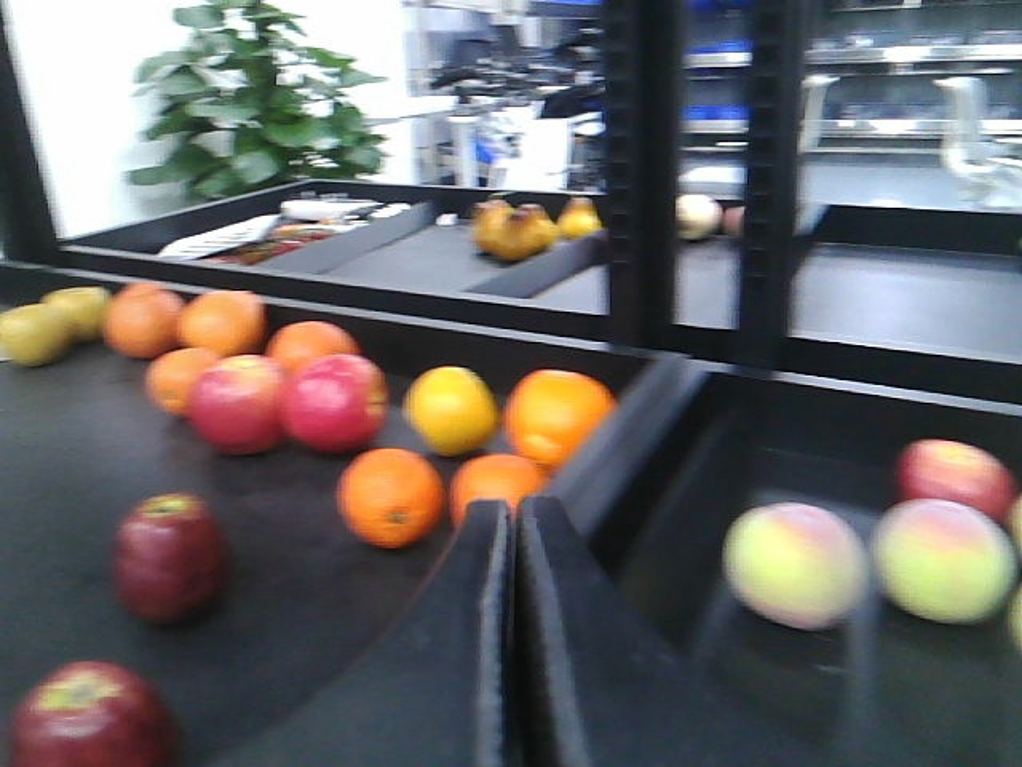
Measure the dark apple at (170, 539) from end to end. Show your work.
Real span ≈ 8.1 cm
Endpoints: (170, 494), (170, 622)
Span in pixels = 622 - 494 = 128 px
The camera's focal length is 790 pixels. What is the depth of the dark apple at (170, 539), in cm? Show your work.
Depth = focal length * real span / span in pixels = 790 * 8.1 / 128 = 50.0 cm
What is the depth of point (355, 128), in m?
2.695
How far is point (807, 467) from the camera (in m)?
0.699
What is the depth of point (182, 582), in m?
0.506
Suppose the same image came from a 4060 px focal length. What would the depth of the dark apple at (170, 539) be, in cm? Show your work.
Depth = focal length * real span / span in pixels = 4060 * 8.1 / 128 = 256.9 cm
